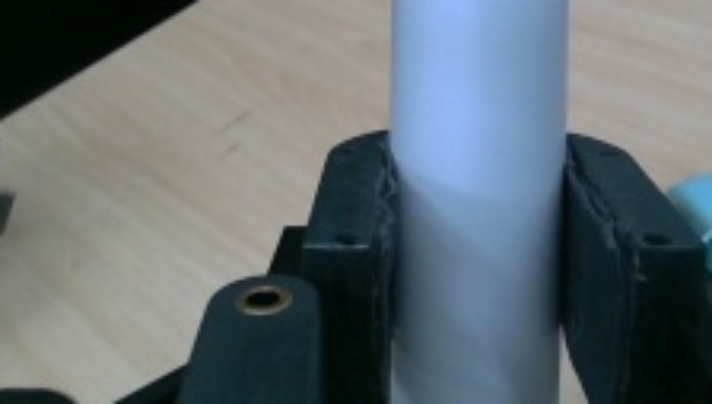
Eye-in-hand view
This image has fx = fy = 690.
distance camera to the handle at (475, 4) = 84 mm
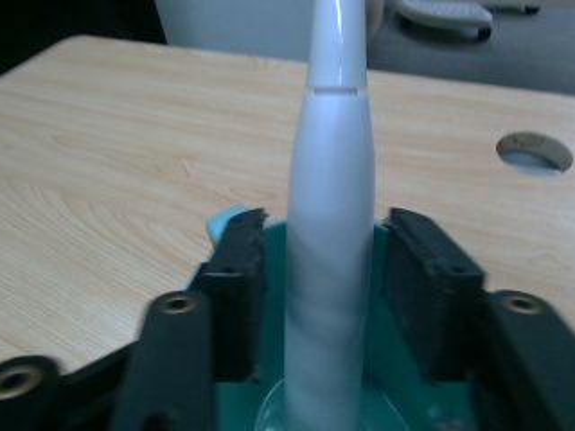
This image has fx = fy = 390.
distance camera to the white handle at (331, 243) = 90 mm
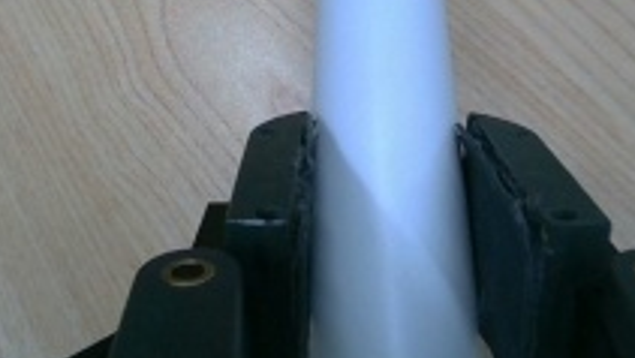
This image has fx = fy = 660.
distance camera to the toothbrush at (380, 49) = 94 mm
